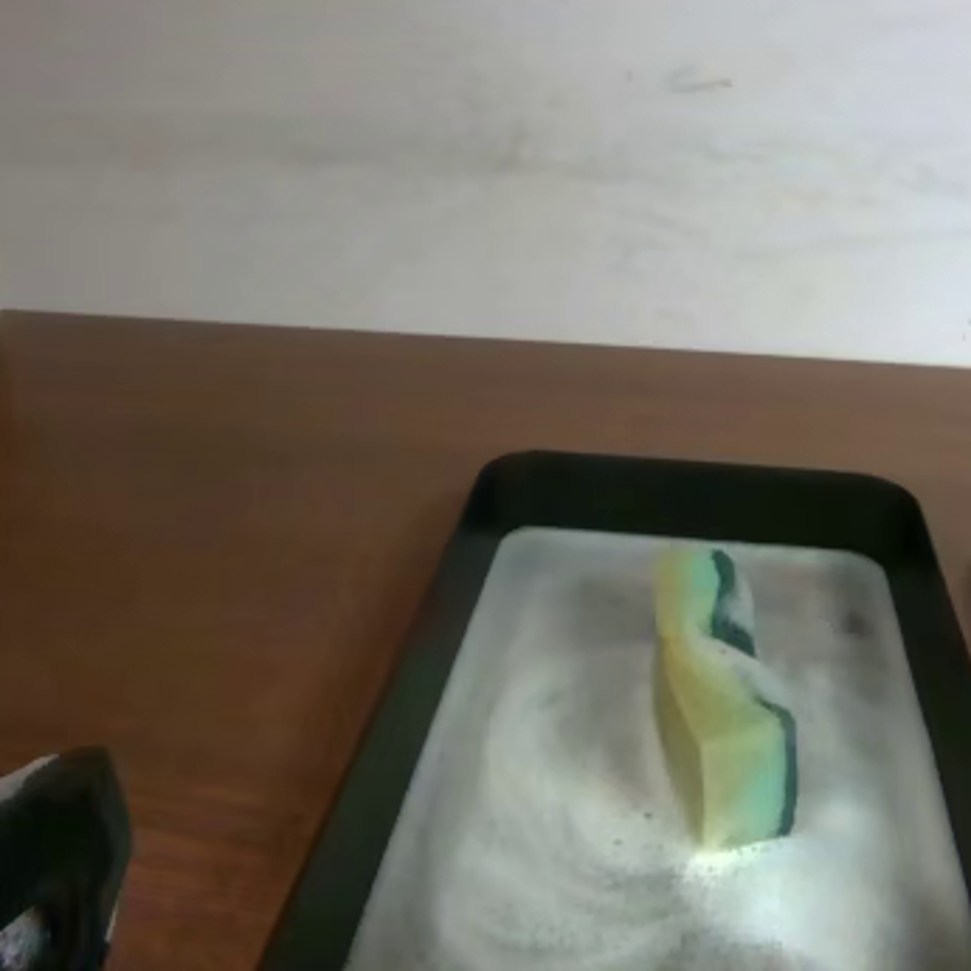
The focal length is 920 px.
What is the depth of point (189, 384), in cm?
57.5
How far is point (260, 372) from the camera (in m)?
0.588
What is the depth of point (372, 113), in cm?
57.5
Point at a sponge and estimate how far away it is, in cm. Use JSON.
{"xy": [727, 696], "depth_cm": 26.6}
